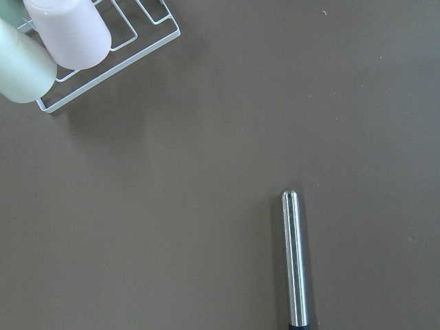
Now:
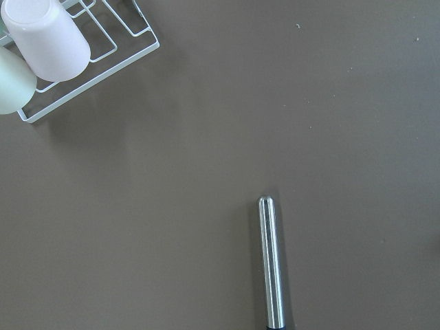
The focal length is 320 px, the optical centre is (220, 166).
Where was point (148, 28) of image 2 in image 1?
[169, 16]
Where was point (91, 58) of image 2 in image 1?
[112, 46]
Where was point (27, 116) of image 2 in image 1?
[46, 106]
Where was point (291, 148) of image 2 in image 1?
[317, 141]
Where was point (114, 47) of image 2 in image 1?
[134, 35]
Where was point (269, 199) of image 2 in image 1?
[293, 192]
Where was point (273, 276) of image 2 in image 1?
[297, 271]
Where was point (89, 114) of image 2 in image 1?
[108, 104]
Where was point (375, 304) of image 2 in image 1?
[403, 304]
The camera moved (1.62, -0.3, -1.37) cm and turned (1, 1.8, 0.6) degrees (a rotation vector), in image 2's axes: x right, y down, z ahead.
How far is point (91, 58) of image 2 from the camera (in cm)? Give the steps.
Same point in image 1: (112, 46)
Lens distortion: small
With the camera's turn undone = (112, 46) rotated by (-1, -1.8, -0.6) degrees = (100, 52)
Parallax in x = 100 − 91 = 9 px, too small to triangulate
Depth by eye ≈ 48.1 cm
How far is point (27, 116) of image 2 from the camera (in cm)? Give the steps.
Same point in image 1: (46, 106)
Lens distortion: small
With the camera's turn undone = (46, 106) rotated by (-1, -1.8, -0.6) degrees = (33, 113)
Parallax in x = 33 − 27 = 6 px, too small to triangulate
Depth by eye ≈ 47.7 cm
